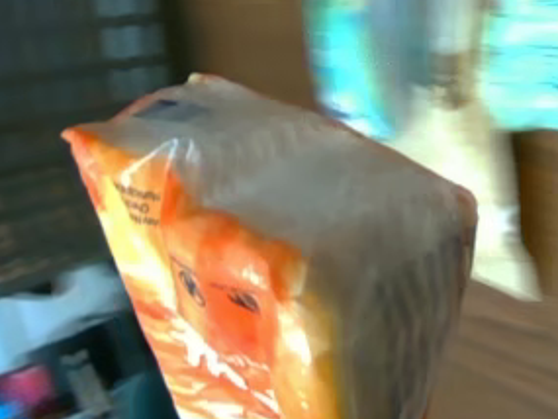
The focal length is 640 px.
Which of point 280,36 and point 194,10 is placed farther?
point 194,10

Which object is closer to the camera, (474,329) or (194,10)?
(474,329)

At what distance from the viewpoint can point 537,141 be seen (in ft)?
0.885

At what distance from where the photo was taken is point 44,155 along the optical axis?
0.559 meters

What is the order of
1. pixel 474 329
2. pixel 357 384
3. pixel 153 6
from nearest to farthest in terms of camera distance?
pixel 357 384 → pixel 474 329 → pixel 153 6

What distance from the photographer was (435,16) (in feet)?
0.882

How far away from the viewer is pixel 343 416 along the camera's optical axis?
7.3 cm

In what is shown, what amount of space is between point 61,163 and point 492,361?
400 mm

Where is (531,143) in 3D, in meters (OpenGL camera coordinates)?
(0.112, 0.029, -0.272)

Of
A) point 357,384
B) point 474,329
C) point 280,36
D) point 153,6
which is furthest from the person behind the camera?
point 153,6

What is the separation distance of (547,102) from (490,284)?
0.389 ft

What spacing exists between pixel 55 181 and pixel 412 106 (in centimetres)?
37.7

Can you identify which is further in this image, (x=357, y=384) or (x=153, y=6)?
(x=153, y=6)

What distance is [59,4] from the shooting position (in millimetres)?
541

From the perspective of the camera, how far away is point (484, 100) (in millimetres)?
259

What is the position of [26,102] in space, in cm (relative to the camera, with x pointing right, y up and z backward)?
(-20.1, 8.6, -54.4)

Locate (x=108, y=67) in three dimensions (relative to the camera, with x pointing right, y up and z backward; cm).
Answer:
(-14.3, 12.1, -57.1)

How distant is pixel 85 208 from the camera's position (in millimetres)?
588

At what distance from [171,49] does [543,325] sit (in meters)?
0.429

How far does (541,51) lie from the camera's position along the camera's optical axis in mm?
229

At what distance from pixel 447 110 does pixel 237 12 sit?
0.287 m

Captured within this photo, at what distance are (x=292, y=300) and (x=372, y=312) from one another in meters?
0.010

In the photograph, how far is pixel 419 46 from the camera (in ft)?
0.915
